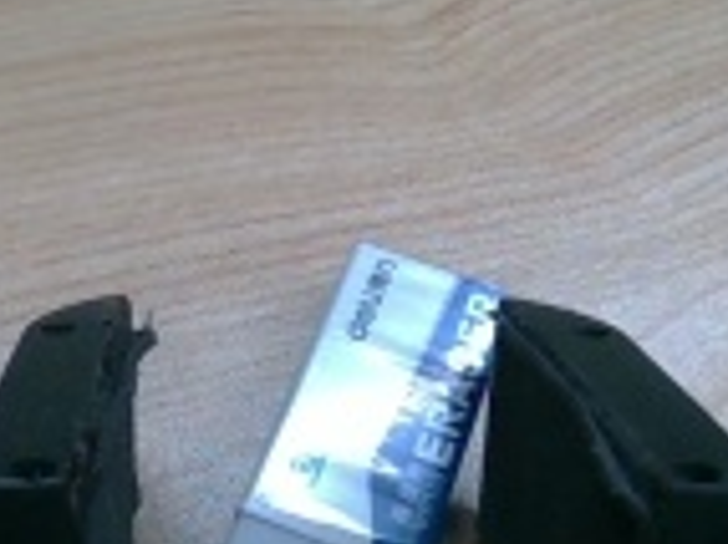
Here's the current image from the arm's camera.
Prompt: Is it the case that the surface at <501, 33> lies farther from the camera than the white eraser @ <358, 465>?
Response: Yes

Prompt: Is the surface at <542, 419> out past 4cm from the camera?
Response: Yes

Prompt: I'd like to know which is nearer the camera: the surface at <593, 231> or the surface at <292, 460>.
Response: The surface at <292, 460>

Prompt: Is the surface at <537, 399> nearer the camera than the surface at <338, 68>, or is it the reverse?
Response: The surface at <537, 399>

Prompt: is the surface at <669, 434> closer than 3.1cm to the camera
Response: No

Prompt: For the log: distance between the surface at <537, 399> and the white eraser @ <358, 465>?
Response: 2cm

